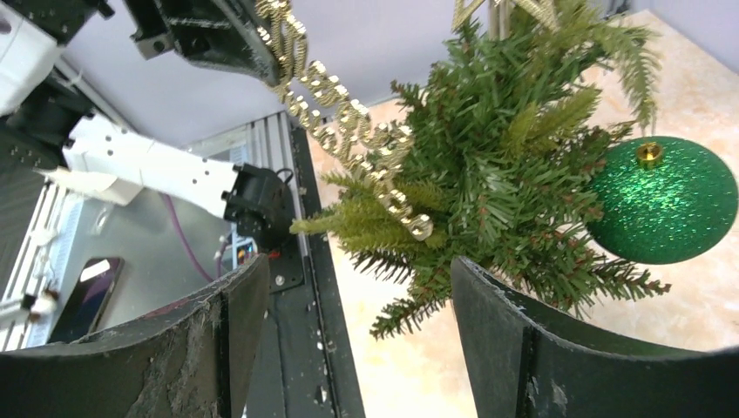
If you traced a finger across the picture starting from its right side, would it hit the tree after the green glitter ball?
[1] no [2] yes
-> [2] yes
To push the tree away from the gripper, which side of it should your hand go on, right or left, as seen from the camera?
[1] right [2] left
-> [2] left
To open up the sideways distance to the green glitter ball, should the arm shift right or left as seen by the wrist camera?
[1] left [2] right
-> [1] left
